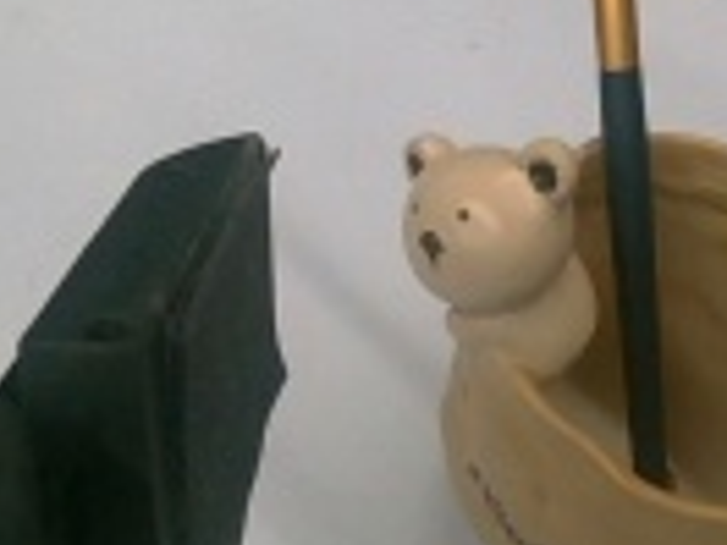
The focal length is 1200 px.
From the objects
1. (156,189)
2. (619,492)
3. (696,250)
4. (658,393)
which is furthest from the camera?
(696,250)

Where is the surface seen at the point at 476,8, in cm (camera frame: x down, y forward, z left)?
(-7.9, 35.2, -3.4)

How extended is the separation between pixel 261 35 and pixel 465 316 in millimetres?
187

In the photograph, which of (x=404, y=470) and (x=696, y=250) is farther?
(x=404, y=470)

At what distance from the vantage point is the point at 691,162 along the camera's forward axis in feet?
0.70

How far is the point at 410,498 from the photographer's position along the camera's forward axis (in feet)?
0.86

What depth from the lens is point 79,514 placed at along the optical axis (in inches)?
3.03

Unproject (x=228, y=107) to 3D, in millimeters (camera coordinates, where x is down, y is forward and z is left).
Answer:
(-47, 339, 37)

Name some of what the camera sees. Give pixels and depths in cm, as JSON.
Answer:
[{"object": "thin brush", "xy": [619, 79], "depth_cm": 18.7}, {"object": "cup", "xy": [663, 542], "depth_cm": 18.1}]

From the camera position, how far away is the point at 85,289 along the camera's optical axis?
0.08 m

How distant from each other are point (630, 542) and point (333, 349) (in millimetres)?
115

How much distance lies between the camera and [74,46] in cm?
36.2

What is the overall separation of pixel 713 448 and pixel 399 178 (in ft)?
0.36

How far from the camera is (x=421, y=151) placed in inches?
7.69

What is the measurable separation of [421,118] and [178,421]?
0.26m

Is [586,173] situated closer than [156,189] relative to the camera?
No

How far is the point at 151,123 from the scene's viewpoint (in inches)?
13.33

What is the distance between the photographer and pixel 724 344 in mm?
247
